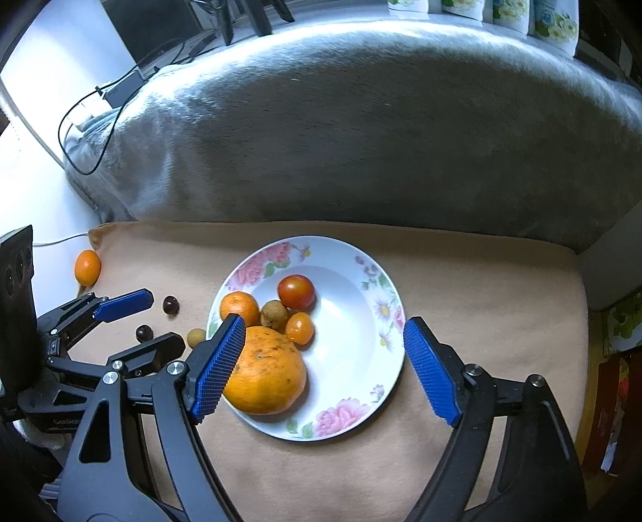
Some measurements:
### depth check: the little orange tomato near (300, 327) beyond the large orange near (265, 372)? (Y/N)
Y

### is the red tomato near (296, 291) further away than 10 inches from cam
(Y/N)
N

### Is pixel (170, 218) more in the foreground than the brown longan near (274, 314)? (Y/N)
N

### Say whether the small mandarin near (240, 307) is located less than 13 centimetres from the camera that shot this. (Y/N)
N

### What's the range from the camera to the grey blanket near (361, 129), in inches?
approximately 5.6 inches

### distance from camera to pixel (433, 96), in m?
approximately 0.108 metres

